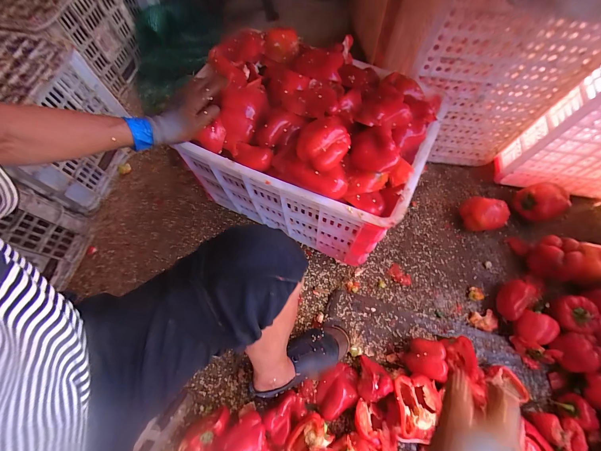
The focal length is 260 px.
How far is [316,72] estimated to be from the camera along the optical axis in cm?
50.7

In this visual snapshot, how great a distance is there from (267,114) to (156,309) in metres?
0.379

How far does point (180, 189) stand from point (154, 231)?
0.143 meters

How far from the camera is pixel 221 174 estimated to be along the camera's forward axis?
553 millimetres

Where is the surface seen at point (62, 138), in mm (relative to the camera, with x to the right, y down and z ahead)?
(-333, -121, 367)

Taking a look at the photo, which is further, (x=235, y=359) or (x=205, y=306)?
(x=235, y=359)

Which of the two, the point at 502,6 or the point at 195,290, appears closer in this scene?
the point at 195,290

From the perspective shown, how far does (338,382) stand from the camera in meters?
0.568

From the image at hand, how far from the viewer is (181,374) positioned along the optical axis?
13.98 inches

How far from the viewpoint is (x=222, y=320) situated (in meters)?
0.286

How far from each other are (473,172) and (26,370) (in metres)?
1.011

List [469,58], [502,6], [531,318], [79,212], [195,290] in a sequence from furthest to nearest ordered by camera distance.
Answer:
1. [79,212]
2. [531,318]
3. [469,58]
4. [502,6]
5. [195,290]

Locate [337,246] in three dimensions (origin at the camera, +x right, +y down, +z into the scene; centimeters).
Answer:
(8.8, 5.1, 63.1)

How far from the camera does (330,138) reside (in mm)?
429

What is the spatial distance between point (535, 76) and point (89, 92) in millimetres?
1012

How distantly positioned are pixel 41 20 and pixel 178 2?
0.397m

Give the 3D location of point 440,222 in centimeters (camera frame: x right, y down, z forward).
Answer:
(39.6, -1.0, 74.1)

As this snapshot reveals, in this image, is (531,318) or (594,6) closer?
(594,6)

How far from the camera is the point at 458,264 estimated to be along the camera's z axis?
0.698 meters

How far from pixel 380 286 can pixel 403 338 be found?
0.127 m

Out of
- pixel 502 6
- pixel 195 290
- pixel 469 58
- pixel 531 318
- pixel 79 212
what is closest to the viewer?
pixel 195 290

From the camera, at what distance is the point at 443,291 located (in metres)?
0.672

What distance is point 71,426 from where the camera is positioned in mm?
249
